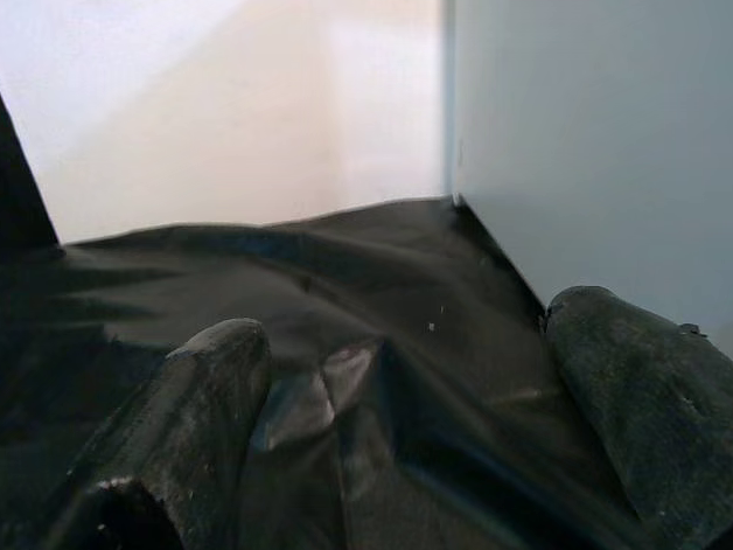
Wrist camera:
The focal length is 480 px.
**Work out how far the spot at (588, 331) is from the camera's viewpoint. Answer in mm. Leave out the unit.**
87

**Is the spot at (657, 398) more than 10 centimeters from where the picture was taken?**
no

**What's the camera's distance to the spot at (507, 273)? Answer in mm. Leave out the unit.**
408

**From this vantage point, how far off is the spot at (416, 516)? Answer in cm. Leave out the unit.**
17.5

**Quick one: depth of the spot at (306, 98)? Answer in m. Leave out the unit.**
0.566

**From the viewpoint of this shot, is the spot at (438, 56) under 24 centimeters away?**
no

